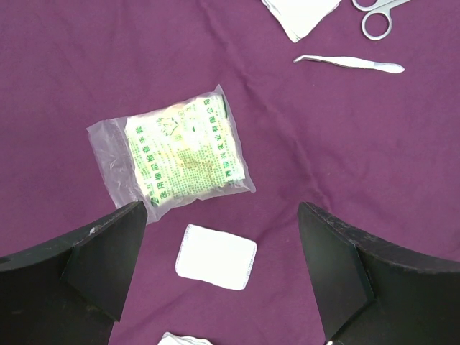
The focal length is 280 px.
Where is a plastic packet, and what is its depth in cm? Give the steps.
Position in the image: (180, 154)
Edges: (104, 179), (238, 137)
Size in pixels = √((238 - 104)² + (179 - 137)²) = 140 px
Actual size ≈ 11.8 cm
Distance = focal length · actual size / size in pixels = 280 · 11.8 / 140 = 23.6 cm
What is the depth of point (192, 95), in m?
0.247
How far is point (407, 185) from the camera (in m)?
0.264
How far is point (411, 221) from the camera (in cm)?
26.8
